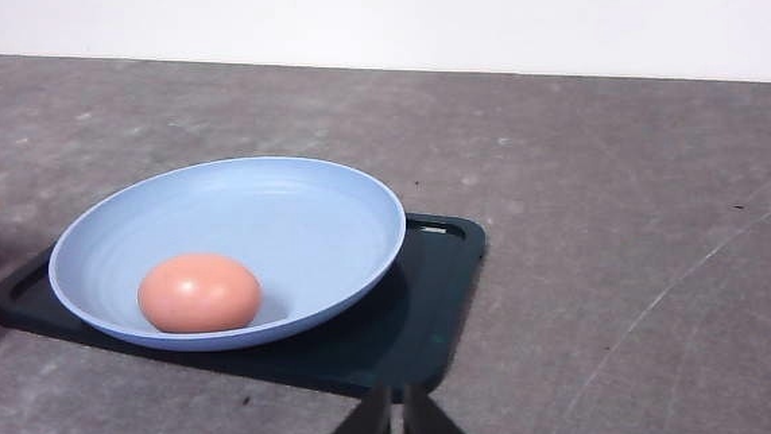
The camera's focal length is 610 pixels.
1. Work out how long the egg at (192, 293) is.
5.8 centimeters, roughly.
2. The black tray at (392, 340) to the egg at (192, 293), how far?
They're about 10.0 centimeters apart.
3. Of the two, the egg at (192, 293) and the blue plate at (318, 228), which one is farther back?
Farther: the blue plate
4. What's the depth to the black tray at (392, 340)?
31.1 centimeters or so.
